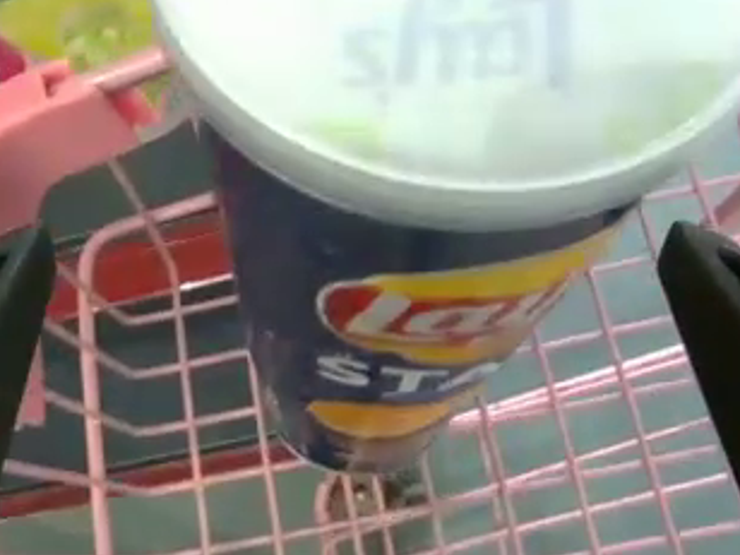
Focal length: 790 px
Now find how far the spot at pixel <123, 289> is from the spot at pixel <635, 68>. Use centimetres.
38.0

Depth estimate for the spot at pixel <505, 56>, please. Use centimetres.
7.4

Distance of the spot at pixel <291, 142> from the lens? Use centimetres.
7.1

